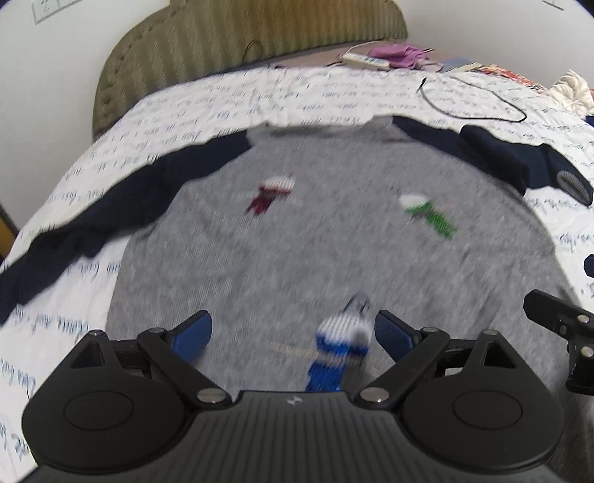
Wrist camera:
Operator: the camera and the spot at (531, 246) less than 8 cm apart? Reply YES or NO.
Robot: NO
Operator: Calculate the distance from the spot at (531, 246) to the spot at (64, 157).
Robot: Straight line: 113.4 cm.
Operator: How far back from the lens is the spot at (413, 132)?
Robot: About 33.3 cm from the camera.
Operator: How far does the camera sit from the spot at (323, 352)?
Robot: That's 16.4 cm.
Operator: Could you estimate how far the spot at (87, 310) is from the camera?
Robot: Looks like 19.7 cm.
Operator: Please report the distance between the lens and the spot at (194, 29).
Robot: 70.8 cm or so.
